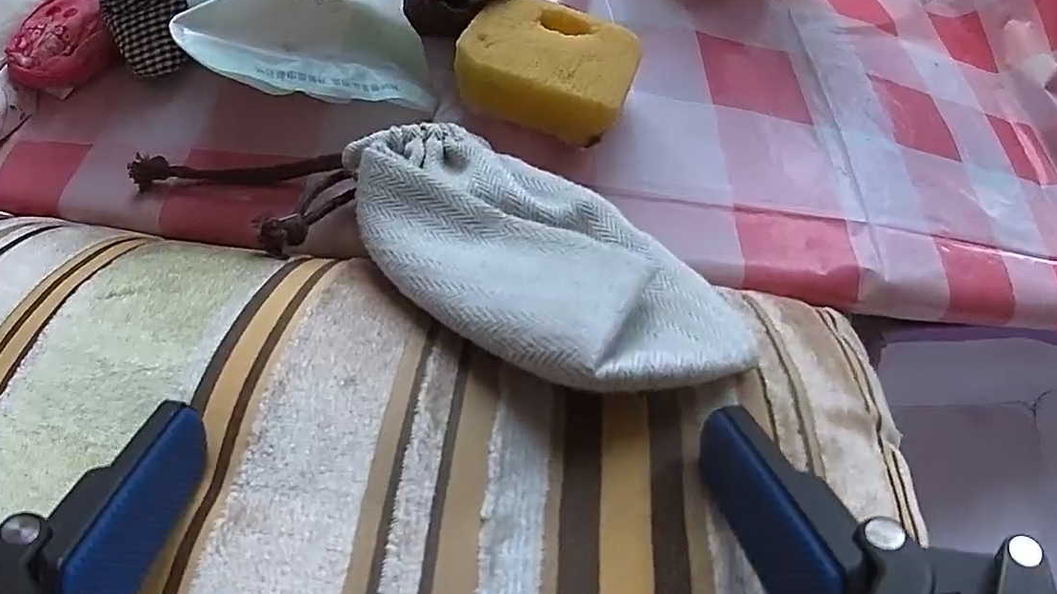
In camera coordinates, the pale green packet has a depth of 0.192 m.
The yellow sponge has a width of 0.066 m.
The scene depth at the red checked cloth @ <870, 133> is 0.238 m.
From the look of it, the yellow sponge is 0.207 m from the camera.
